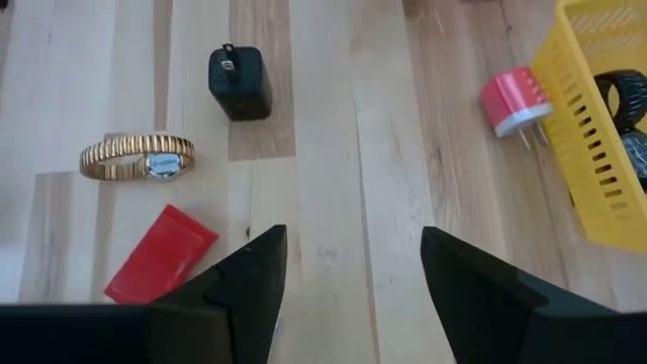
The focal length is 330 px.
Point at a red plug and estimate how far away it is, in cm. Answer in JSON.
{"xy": [516, 101], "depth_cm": 20.3}
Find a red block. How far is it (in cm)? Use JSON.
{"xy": [162, 256], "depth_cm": 19.4}
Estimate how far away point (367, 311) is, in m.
0.20
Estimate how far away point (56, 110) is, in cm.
23.3
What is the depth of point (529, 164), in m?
0.22
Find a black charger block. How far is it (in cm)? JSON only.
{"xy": [238, 83], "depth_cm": 19.6}
